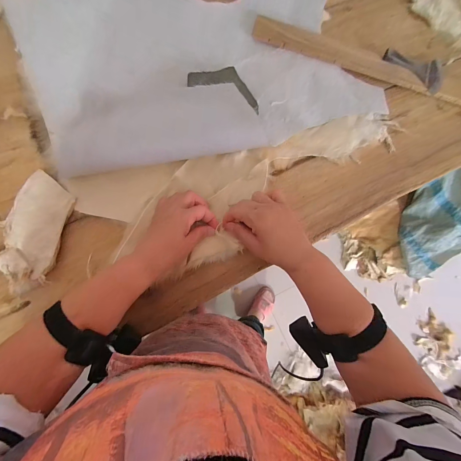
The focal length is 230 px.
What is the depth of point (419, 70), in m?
0.459
